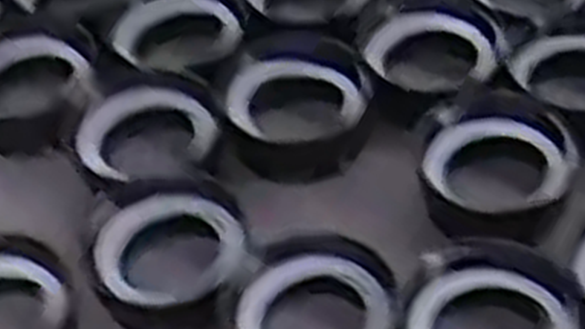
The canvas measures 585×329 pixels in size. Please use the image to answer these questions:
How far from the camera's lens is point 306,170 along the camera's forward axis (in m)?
0.552

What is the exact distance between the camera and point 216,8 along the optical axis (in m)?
0.615

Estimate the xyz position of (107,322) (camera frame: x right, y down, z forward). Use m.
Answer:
(-0.076, 0.066, 0.501)

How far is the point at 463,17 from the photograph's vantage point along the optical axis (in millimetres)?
581

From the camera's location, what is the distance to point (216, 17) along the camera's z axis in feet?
2.018

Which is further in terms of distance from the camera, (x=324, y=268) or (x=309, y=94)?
(x=309, y=94)

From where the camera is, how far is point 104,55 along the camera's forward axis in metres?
0.583

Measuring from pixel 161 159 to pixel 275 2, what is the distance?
0.381 ft

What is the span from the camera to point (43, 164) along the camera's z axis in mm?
576

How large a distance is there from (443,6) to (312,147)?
0.105 meters

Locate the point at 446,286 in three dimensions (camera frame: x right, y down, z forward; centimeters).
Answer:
(5.9, 4.7, 45.4)

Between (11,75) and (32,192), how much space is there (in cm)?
7.8

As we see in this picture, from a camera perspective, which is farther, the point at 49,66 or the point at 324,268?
the point at 49,66

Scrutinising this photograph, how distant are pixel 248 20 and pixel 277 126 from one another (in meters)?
0.056

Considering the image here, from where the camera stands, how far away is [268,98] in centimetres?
59.7

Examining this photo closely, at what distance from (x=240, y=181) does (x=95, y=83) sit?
84 mm

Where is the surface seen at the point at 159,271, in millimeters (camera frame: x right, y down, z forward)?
(-57, 47, 521)

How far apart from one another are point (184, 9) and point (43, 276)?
178 mm

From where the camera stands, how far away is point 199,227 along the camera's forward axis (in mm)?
521

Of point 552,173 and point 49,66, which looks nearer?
point 552,173

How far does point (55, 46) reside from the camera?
60.1 centimetres
